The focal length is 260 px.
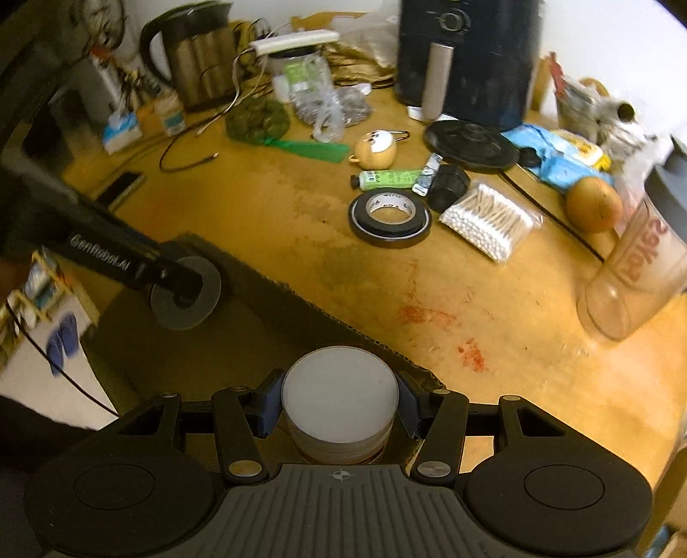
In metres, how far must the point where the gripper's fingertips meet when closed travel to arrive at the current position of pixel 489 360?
0.109

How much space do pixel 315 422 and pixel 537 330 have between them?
0.588 ft

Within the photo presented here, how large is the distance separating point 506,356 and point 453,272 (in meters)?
0.076

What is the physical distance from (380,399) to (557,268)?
0.209 m

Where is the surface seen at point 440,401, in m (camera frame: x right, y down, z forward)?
(0.037, 0.041, 0.088)

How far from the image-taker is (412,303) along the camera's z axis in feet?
0.603

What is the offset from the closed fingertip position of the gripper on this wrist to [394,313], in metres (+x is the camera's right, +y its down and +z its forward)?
(0.037, -0.020, 0.052)

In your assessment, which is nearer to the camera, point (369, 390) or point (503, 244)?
point (369, 390)

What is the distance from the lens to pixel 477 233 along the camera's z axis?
0.614ft

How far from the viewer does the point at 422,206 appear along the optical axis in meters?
0.203

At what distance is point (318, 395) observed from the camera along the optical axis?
106 mm

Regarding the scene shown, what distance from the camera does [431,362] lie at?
0.537 feet

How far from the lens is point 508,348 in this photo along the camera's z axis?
16.5 cm

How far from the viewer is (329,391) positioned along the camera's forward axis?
4.24 inches

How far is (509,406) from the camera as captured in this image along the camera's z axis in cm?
7.6

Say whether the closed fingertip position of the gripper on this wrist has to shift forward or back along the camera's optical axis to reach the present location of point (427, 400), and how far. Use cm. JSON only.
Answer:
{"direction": "back", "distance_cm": 3.7}

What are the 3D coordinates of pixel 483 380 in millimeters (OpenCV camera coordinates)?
(98, 62, 157)

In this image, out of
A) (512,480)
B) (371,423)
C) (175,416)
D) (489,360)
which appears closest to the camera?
(512,480)

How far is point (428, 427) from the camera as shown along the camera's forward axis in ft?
0.270

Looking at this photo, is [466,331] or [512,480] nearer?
[512,480]

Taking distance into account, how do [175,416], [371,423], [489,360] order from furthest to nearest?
[489,360] > [371,423] > [175,416]

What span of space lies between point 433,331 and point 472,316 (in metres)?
0.034

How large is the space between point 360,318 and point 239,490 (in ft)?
0.463

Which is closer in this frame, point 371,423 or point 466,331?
point 371,423

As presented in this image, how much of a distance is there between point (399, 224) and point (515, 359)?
13.6 centimetres

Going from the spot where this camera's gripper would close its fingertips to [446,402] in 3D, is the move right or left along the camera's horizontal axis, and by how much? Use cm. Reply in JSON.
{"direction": "right", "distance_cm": 3.6}

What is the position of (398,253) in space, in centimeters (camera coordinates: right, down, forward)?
(4.5, -2.8, 20.2)
